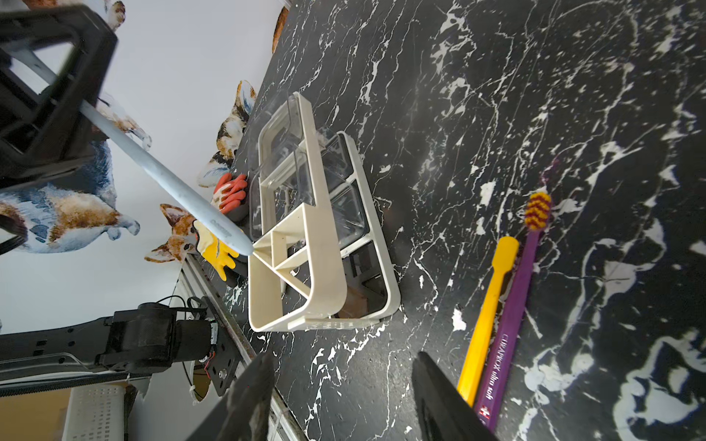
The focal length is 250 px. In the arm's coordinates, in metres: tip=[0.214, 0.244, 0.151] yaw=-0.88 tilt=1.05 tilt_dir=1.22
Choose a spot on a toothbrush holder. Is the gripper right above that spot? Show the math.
Toothbrush holder: pixel (326, 236)
Spot straight below the gripper: (464, 347)
Error right in the image ≈ -0.060 m
Error up in the image ≈ 0.074 m
Image right, in the arm's axes = (cos(yaw), sin(yaw)) = (cos(-0.88), sin(-0.88)) = (0.637, -0.771)
Image up, in the arm's axes = (-sin(yaw), cos(yaw)) = (0.771, 0.637)
Move = error right · image right + error up · image up = -0.060 · (0.637, -0.771) + 0.074 · (0.771, 0.637) = (0.019, 0.093) m
Goal = tip + move = (0.214, 0.244) + (0.019, 0.093) = (0.233, 0.337) m
Distance to move = √(0.019² + 0.093²) = 0.095 m
Lined up (within 0.02 m)? 0.095 ≥ 0.02, so no
